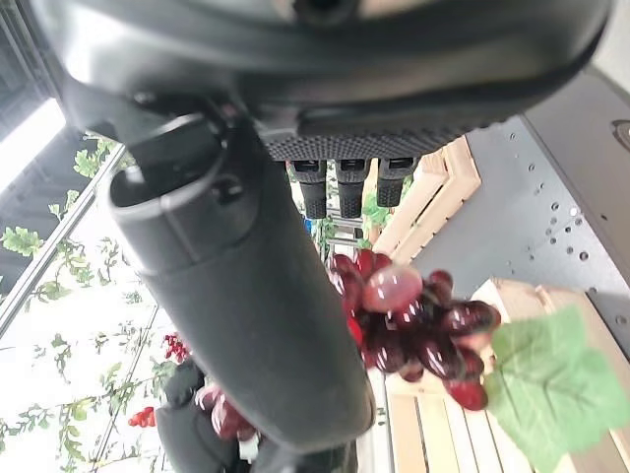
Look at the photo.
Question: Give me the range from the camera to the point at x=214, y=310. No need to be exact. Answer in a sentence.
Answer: The scene depth at the point at x=214, y=310 is 65 mm.

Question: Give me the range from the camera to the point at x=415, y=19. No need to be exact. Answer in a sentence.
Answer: The scene depth at the point at x=415, y=19 is 43 mm.

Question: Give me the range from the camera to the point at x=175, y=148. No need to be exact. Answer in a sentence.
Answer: The scene depth at the point at x=175, y=148 is 54 mm.

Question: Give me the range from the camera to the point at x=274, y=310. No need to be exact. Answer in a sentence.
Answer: The scene depth at the point at x=274, y=310 is 69 mm.

